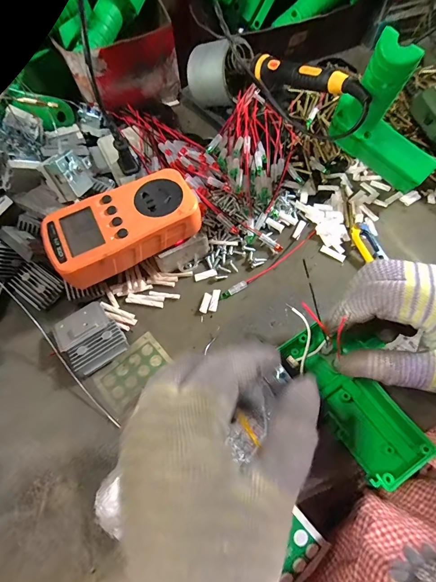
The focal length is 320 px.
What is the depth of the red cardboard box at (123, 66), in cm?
39.3
